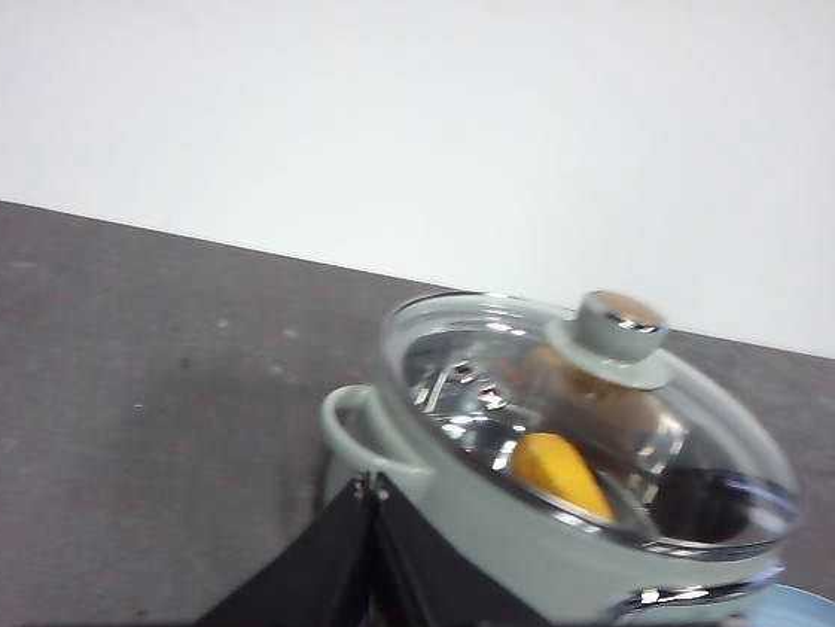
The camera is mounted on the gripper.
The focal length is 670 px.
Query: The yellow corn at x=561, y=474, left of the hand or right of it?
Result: right
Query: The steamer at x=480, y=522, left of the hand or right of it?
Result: right
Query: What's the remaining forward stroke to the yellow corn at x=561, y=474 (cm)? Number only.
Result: 24.5
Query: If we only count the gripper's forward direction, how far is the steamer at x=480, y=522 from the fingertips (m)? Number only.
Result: 0.139
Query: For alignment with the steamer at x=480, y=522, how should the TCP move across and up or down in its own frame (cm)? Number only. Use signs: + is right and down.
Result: (4.9, 10.0)
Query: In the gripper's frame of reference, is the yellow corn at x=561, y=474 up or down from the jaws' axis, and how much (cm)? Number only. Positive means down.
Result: 13.8
